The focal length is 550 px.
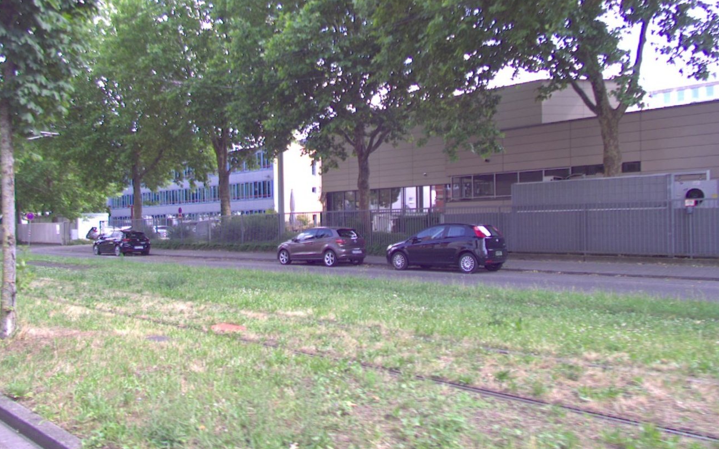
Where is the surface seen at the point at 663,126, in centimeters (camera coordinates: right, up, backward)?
(1067, 335, -1982)

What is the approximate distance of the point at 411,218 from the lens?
2673cm

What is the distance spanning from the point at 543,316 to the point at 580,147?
49.9 ft

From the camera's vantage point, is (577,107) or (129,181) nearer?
(577,107)

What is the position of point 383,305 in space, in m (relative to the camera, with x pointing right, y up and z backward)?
(0.39, -1.34, -9.32)

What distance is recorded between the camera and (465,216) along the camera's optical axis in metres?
21.5

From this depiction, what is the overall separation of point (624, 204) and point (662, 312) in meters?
10.2

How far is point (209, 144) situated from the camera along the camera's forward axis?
119ft

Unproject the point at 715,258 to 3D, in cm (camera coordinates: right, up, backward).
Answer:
(1030, -96, -1633)

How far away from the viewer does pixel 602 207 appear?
18332 millimetres

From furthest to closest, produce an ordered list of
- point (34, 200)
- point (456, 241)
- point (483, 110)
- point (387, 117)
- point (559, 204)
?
point (34, 200) > point (387, 117) > point (559, 204) > point (483, 110) > point (456, 241)

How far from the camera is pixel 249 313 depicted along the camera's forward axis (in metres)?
8.77

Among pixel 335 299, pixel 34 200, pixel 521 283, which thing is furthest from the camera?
pixel 34 200

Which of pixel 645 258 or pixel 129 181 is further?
pixel 129 181

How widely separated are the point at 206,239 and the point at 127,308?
25.0 meters

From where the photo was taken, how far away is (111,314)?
8777 millimetres

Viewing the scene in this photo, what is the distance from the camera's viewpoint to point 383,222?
28130mm

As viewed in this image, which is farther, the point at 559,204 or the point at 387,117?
the point at 387,117

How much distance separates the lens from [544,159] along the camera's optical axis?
22.5 m

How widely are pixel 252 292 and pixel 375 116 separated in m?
14.5

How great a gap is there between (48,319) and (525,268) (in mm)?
13427

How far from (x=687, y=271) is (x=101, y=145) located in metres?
34.7

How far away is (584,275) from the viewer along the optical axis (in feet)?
51.8
